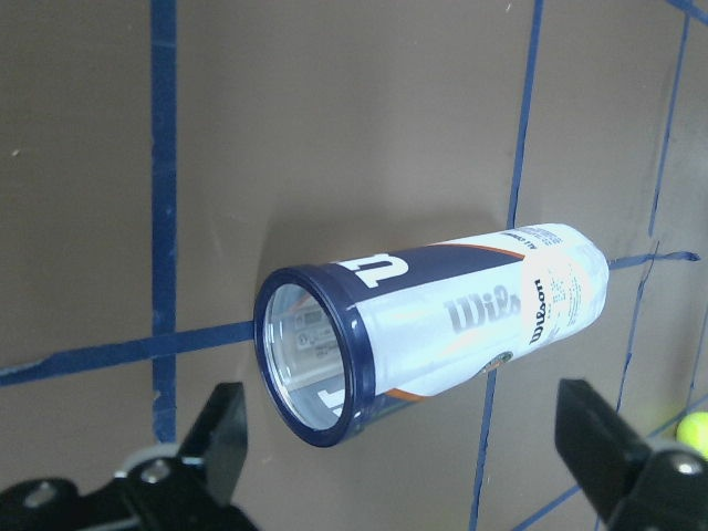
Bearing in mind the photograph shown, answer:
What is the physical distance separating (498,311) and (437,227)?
0.282 ft

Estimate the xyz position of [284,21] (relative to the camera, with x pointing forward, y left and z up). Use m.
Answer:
(0.228, 0.034, 0.107)

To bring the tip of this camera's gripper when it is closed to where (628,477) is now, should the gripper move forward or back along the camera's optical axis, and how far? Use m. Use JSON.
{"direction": "back", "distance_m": 0.054}

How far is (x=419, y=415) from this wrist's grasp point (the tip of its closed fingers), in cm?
19.5

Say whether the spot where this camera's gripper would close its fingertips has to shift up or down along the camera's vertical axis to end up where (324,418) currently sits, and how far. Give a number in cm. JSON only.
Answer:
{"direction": "down", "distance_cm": 2.8}

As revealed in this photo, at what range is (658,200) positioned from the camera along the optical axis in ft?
1.696

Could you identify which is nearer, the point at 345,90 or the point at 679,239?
the point at 345,90

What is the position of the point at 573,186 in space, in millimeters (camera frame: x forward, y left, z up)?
(408, -166, 61)

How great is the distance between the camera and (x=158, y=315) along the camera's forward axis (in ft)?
0.713

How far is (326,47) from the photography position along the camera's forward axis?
0.799 ft

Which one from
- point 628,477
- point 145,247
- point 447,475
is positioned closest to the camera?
point 628,477

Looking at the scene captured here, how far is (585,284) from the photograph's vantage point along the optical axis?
29.6cm

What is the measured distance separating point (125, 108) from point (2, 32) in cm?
4.3

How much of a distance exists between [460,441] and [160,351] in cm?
24.2

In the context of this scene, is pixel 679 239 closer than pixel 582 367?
No

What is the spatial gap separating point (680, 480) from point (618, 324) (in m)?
0.465

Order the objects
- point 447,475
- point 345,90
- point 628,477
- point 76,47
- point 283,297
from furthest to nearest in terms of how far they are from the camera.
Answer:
1. point 447,475
2. point 345,90
3. point 283,297
4. point 76,47
5. point 628,477

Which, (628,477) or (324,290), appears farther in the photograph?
(324,290)

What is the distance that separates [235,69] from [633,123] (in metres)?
0.374

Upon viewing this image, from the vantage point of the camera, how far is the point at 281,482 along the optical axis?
278 mm

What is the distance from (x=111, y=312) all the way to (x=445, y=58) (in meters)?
0.218

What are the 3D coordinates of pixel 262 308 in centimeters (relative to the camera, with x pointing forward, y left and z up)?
(23.8, 4.6, -2.0)

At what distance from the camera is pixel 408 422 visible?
0.336 metres

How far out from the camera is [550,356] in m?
0.439

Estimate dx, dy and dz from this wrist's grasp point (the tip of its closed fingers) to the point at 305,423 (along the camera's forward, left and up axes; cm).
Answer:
(6.5, 3.6, -3.1)

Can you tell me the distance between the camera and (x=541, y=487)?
0.478 metres

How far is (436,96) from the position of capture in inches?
11.59
